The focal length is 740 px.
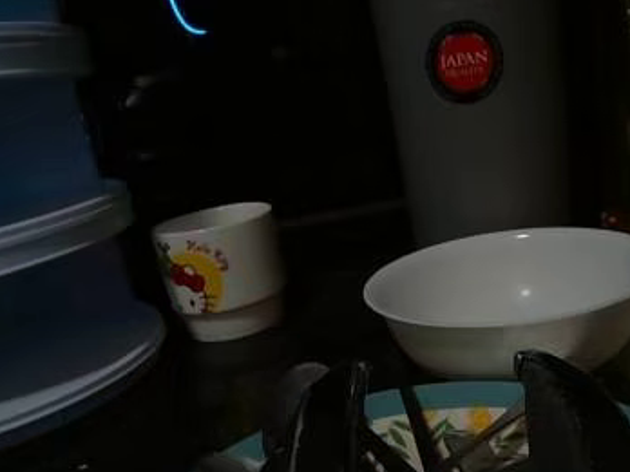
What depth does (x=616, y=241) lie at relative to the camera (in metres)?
0.402

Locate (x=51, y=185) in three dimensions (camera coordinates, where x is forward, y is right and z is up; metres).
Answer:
(0.548, -0.186, 0.036)

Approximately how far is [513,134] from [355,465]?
40.8 centimetres

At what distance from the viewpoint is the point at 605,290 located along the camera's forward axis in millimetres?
387

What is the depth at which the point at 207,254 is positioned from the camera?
1.614ft

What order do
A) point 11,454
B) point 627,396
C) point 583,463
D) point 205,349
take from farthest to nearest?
point 205,349
point 11,454
point 627,396
point 583,463

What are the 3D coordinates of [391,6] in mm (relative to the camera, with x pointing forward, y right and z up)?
(467, 50, 145)

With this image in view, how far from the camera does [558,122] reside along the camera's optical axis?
0.473 metres

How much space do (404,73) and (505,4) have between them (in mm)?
75

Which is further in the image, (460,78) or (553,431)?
(460,78)

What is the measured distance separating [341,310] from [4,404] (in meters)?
0.224

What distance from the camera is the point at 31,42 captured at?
0.416m

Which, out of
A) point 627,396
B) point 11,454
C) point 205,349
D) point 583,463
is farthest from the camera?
point 205,349

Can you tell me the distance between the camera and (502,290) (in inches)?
17.10

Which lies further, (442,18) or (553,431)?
(442,18)

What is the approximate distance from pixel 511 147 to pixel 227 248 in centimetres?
19.6

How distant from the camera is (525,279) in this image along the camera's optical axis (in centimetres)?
43.2

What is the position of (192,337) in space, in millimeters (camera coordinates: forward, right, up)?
(525, -84, -71)

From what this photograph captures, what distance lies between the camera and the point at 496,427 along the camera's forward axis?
278mm

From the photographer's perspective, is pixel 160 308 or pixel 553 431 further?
pixel 160 308

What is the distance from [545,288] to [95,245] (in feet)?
1.038

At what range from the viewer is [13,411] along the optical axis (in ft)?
1.385

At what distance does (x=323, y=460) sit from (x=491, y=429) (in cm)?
21.2
